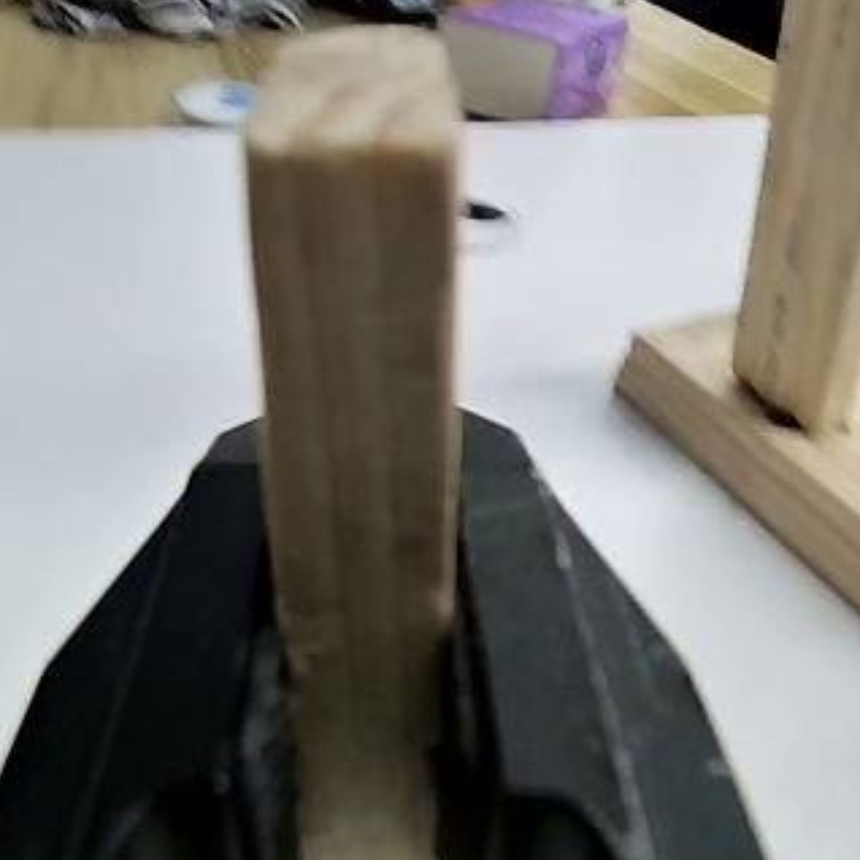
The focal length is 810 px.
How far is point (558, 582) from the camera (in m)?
0.061
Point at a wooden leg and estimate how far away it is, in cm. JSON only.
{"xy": [371, 801], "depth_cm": 7.0}
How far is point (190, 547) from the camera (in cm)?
6.8
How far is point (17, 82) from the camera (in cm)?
56.1
